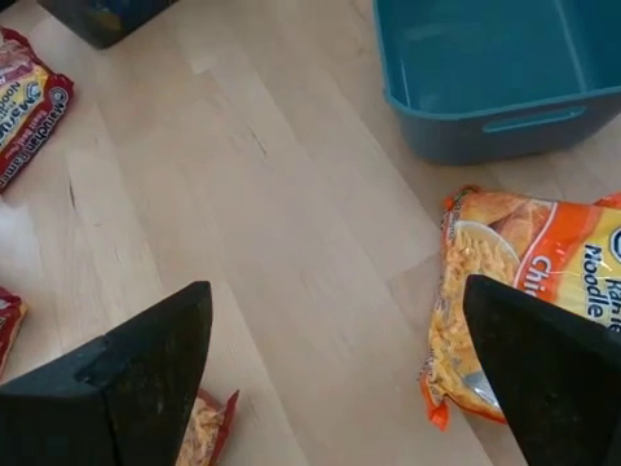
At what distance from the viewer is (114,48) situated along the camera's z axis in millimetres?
401

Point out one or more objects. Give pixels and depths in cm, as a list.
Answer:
- orange packet [547,280]: 21.6 cm

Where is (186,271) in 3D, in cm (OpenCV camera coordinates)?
(-9.2, 2.8, 30.7)

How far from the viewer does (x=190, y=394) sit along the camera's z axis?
0.089 metres

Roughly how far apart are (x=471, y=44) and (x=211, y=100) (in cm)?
20.7

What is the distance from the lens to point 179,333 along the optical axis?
8.2cm

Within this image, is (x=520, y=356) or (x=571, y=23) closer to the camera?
(x=520, y=356)

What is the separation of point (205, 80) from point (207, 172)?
91 millimetres

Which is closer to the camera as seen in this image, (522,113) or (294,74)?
(522,113)

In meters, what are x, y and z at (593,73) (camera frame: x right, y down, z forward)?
(0.181, -0.103, 0.275)

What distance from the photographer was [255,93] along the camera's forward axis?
34.3 centimetres

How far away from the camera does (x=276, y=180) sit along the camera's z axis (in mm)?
313

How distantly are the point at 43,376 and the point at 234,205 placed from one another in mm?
260

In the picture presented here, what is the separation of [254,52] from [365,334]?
0.251 meters

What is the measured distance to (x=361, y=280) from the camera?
0.902 ft

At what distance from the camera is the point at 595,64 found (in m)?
0.273

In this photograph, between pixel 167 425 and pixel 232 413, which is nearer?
pixel 167 425

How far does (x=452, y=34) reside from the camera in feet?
1.032
